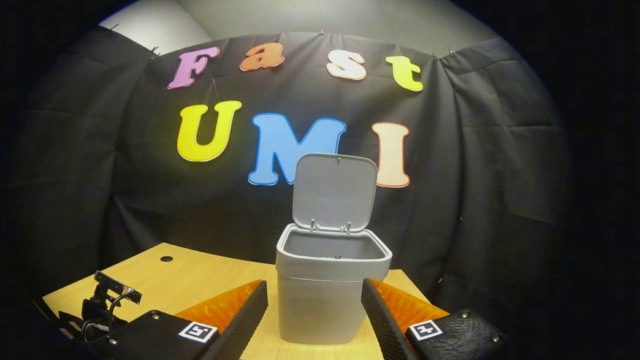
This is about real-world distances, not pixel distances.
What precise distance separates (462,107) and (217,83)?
116.6 centimetres

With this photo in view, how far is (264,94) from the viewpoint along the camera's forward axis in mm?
711

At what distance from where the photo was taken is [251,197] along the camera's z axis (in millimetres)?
698

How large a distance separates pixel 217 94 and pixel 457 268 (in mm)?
1404

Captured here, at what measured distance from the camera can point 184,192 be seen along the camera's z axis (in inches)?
26.30

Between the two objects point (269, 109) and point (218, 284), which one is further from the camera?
point (269, 109)

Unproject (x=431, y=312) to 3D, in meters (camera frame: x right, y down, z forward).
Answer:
(0.067, 0.085, 0.075)

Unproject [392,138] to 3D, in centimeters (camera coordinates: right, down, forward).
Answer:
(29.1, -19.7, 74.2)

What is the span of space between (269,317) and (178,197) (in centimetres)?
64.3

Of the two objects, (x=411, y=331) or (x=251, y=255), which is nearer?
(x=411, y=331)

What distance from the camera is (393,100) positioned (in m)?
0.76

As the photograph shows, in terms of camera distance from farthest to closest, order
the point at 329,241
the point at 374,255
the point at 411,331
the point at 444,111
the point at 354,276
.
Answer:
the point at 444,111, the point at 329,241, the point at 374,255, the point at 354,276, the point at 411,331

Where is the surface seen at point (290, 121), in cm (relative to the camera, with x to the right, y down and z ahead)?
(-10.9, -25.9, 71.6)

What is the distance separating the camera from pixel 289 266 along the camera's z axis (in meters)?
0.27

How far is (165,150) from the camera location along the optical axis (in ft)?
2.13

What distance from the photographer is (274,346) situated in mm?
268

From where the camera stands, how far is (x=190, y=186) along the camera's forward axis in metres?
0.67

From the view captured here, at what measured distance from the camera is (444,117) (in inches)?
30.35

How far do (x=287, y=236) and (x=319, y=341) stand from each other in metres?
0.29

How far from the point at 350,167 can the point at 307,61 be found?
0.67 metres

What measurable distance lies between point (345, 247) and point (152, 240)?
83.8 centimetres

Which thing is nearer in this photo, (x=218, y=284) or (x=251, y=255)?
(x=218, y=284)

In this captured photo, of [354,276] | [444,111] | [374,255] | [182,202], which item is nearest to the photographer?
[354,276]
